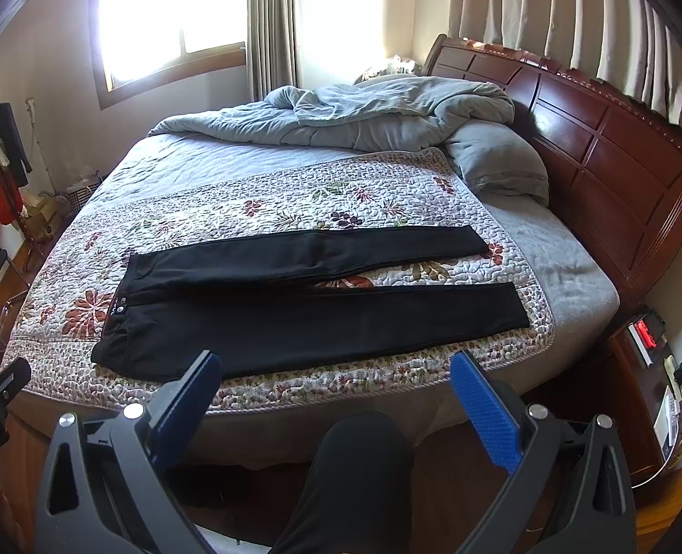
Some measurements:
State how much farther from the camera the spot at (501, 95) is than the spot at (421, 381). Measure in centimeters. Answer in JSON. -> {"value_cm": 40.0}
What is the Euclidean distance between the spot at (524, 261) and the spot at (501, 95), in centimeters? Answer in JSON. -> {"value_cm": 78.4}
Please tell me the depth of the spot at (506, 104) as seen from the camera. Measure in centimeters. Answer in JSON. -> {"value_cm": 84.2}
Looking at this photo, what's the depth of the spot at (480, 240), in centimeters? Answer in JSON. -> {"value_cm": 64.2}
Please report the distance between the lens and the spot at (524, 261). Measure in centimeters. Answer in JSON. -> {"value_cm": 59.6}
